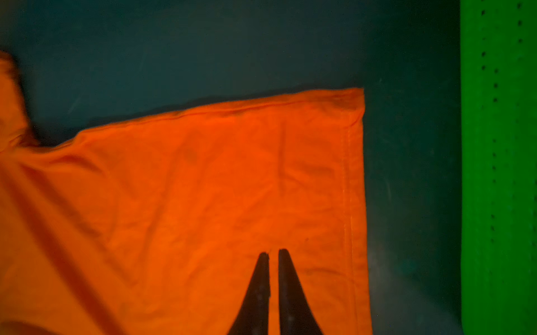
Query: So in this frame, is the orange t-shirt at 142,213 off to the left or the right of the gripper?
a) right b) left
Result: b
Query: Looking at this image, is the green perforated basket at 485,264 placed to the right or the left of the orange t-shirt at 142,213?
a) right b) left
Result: a
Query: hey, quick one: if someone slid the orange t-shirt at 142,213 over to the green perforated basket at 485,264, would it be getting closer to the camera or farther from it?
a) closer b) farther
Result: a
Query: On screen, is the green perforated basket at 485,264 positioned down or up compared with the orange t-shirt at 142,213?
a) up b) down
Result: b
